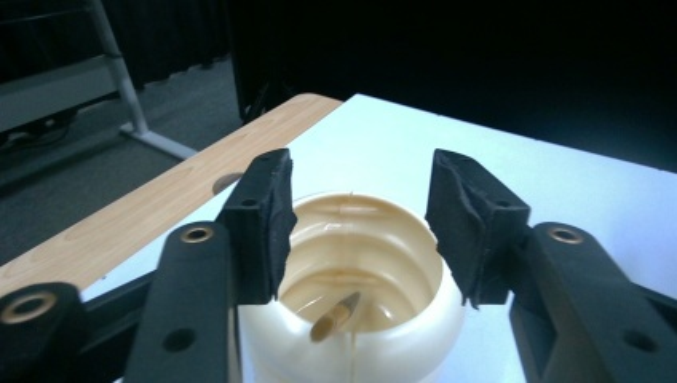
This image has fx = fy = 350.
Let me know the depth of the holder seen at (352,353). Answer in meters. 0.120 meters
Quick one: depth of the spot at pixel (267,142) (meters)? 0.455 meters
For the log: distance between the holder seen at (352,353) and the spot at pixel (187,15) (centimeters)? 259.0 centimeters
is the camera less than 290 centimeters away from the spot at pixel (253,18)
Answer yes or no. Yes
